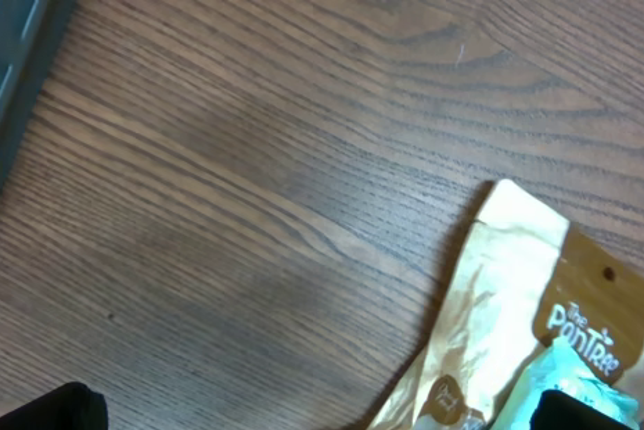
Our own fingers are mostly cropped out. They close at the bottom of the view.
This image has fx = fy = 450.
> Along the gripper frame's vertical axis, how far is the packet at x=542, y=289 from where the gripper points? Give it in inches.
1.6 in down
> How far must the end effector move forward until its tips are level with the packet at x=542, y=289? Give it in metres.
0.119 m
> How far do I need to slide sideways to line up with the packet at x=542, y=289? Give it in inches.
4.4 in right
